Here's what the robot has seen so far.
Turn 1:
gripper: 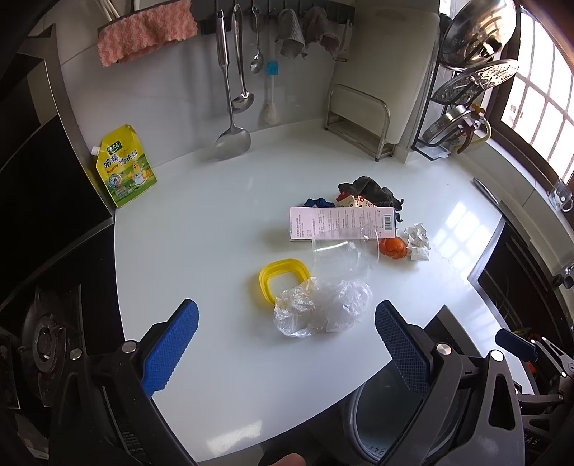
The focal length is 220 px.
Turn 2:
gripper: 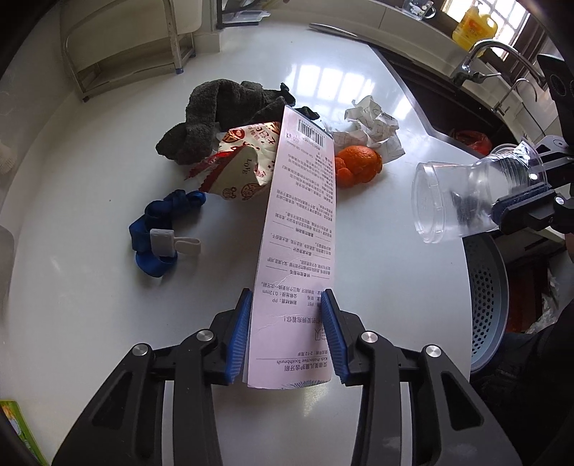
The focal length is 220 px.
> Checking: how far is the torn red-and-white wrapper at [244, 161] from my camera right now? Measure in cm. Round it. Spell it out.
Eleven centimetres
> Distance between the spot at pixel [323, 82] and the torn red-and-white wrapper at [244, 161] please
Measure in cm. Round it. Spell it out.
Twenty-four centimetres
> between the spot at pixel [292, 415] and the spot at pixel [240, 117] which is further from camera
The spot at pixel [240, 117]
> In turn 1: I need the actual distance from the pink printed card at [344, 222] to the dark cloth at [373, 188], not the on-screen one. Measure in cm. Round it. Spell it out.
Nine centimetres
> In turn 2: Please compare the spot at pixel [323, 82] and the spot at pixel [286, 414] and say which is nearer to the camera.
The spot at pixel [286, 414]
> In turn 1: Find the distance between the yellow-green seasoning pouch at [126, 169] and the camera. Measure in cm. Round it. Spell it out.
Thirty-nine centimetres
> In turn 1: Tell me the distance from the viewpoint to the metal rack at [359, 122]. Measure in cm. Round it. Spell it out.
Fifty-two centimetres
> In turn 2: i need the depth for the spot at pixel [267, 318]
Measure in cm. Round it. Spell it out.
Ten centimetres
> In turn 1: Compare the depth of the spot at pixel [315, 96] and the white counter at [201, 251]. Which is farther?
The spot at pixel [315, 96]
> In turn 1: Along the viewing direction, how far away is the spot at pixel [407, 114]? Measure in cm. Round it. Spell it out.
Forty centimetres
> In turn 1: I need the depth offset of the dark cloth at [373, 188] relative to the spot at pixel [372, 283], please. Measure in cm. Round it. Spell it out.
Five centimetres
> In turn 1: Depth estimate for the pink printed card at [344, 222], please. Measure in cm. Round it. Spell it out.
Thirty-six centimetres
